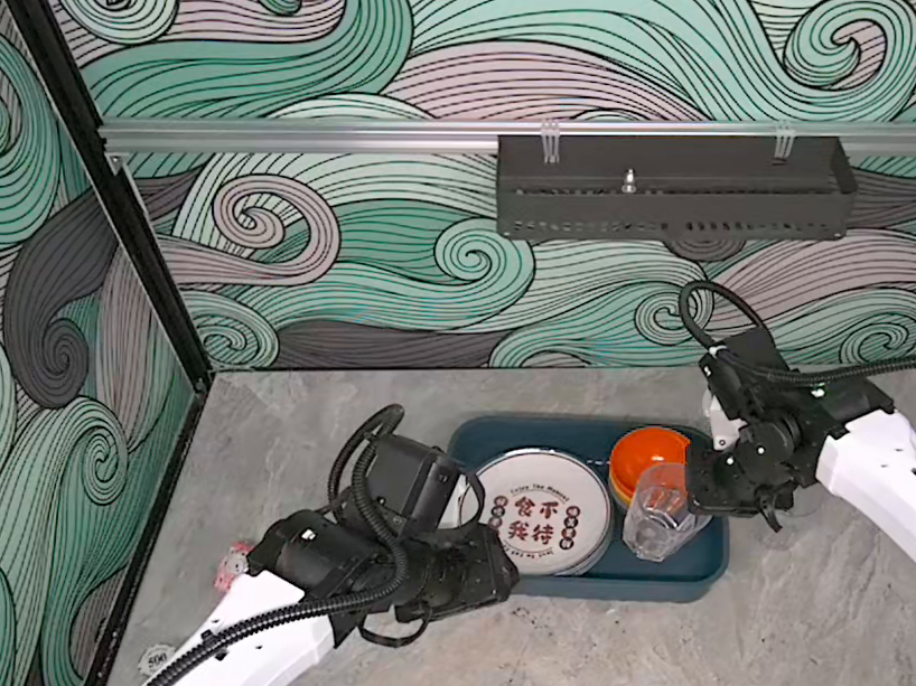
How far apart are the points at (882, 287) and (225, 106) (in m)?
0.914
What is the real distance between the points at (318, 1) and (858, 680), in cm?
96.7
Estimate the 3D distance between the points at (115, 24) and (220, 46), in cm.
10.8
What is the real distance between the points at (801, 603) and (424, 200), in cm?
71.0
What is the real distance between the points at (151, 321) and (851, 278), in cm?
100.2
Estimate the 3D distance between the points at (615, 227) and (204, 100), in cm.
52.1
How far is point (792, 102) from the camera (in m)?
0.975
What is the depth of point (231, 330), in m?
1.239
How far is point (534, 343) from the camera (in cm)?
125.0
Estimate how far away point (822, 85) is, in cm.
95.4
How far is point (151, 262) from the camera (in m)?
1.107
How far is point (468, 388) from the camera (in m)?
1.240
